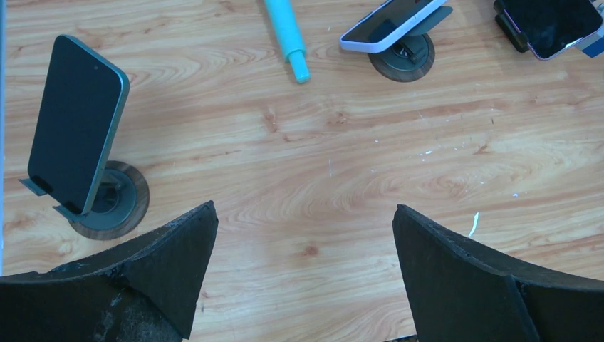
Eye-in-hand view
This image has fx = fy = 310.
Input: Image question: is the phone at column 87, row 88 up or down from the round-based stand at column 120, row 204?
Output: up
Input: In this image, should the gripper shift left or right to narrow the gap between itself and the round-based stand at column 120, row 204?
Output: left
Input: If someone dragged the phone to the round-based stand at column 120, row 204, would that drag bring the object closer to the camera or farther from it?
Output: farther
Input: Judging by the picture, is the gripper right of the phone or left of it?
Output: right
